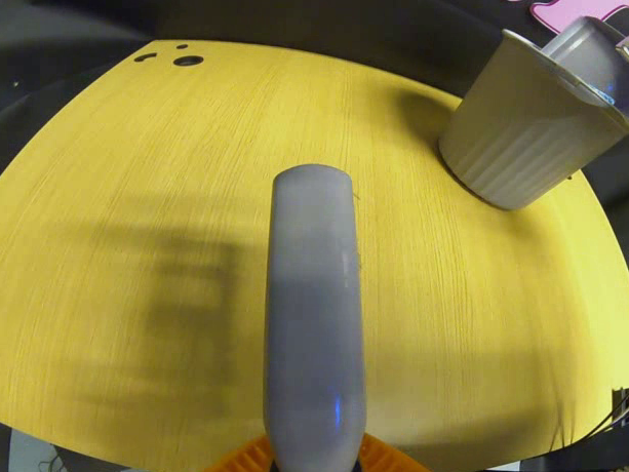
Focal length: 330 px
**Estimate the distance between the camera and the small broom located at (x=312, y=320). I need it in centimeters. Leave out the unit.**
10.9

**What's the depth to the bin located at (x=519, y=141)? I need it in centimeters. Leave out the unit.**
32.8

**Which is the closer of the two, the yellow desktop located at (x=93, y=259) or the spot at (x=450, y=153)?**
yellow desktop located at (x=93, y=259)

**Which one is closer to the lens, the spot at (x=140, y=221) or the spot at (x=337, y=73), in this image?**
spot at (x=140, y=221)

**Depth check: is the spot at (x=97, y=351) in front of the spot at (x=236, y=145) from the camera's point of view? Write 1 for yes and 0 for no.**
1

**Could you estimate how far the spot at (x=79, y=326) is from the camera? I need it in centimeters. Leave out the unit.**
21.7

